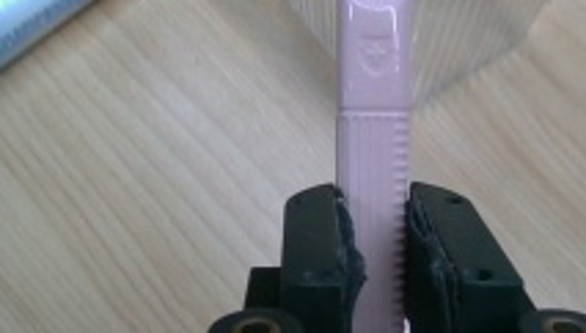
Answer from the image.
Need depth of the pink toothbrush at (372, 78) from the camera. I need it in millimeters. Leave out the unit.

92

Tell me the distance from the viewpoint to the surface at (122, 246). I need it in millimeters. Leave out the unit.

232

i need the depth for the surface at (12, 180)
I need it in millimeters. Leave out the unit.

247

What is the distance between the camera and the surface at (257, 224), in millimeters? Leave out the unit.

232

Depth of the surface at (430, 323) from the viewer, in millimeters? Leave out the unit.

81

